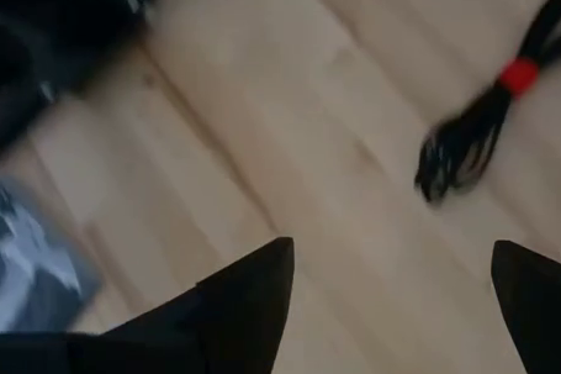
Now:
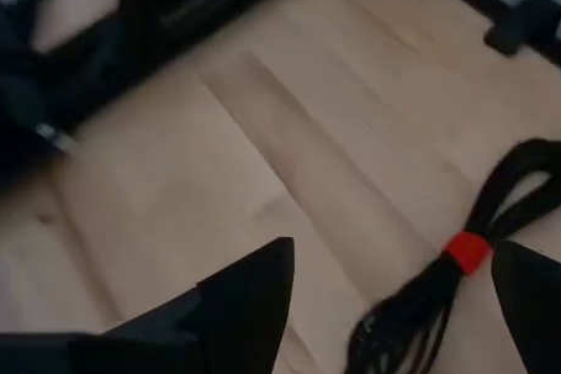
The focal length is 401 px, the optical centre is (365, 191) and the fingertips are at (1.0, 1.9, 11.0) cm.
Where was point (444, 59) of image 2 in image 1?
out of view
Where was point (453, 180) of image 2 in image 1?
[505, 13]
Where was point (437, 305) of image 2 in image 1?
[488, 123]
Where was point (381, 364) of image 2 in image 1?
[447, 166]
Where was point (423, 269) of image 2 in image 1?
[475, 101]
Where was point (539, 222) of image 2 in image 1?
out of view
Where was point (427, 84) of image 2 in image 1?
out of view
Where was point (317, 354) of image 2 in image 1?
[390, 165]
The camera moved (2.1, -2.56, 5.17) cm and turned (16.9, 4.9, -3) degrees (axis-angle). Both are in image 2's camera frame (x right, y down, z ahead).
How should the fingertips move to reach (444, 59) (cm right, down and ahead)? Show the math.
Same point in image 1: out of view, so can't triangulate
Depth by eye ≈ 29.7 cm
Right of the camera = (x − centre x) × depth / focal length = (444 − 365) × 29.7 / 401 = 5.9 cm
Down from the camera = (y − centre y) × depth / focal length = (59 − 191) × 29.7 / 401 = -9.8 cm
Offset = (right, down, depth) − fingertips = (5.9, -9.8, 29.7) − (1.0, 1.9, 11.0) = (4.9, -11.7, 18.7) cm
Between the fingers? no
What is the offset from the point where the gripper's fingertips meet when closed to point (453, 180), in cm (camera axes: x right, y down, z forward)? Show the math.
Same point in image 1: (505, 13)
Lens distortion: small, but the point shifts too little to triangulate reliably
Depth by eye ≈ 25.7 cm
Right of the camera = (x − centre x) × depth / focal length = (453 − 365) × 25.7 / 401 = 5.6 cm
Down from the camera = (y − centre y) × depth / focal length = (180 − 191) × 25.7 / 401 = -0.7 cm
Offset = (right, down, depth) − fingertips = (5.6, -0.7, 25.7) − (1.0, 1.9, 11.0) = (4.6, -2.6, 14.7) cm
Between the fingers? no
